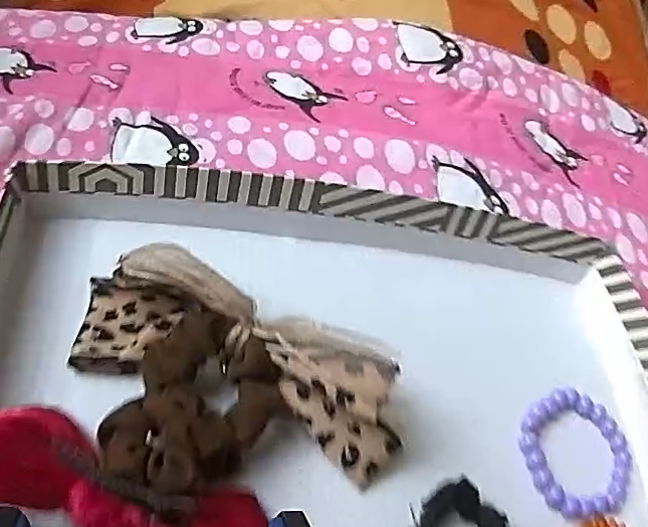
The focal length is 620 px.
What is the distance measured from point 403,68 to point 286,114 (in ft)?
0.36

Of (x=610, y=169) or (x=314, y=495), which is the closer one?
(x=314, y=495)

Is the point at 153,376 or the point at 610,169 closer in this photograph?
the point at 153,376

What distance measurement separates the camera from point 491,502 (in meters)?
0.24

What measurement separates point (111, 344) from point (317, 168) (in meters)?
0.17

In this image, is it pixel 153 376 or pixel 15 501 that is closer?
pixel 15 501

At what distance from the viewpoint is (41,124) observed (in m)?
0.33

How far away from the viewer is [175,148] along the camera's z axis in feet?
1.14

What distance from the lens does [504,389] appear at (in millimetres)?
287

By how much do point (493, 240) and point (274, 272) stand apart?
0.13 meters

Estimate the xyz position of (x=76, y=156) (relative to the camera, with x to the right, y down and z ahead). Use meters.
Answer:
(-0.134, -0.064, 0.326)

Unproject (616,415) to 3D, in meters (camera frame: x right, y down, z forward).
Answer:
(0.161, 0.070, 0.300)

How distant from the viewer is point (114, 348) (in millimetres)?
238

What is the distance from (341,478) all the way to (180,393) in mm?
71

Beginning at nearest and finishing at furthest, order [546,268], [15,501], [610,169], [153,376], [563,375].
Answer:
[15,501], [153,376], [563,375], [546,268], [610,169]

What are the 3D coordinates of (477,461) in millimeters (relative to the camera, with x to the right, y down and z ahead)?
(69, 80, 253)

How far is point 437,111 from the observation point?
419 millimetres

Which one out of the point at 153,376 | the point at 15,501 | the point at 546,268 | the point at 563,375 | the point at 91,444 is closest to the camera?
the point at 15,501

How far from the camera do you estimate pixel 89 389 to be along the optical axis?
0.741 ft

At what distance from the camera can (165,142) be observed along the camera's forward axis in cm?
34.7

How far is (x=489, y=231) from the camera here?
332 millimetres

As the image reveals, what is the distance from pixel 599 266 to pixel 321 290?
17.6 centimetres
